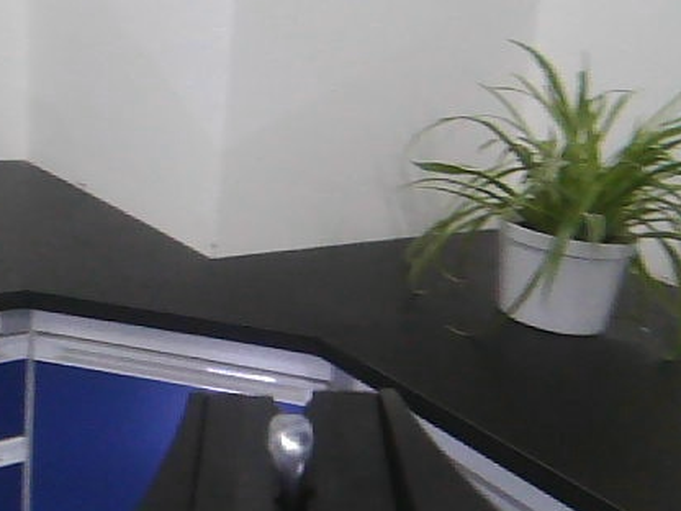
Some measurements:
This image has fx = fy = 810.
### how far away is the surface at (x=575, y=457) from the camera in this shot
Around 0.75 meters.

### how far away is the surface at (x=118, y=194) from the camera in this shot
Around 1.36 meters.

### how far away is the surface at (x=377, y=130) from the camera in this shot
Around 1.33 meters.

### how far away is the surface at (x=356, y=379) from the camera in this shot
Around 0.92 meters.

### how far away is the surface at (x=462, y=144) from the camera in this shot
Around 1.49 meters.

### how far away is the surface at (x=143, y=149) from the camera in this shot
Around 1.29 meters.

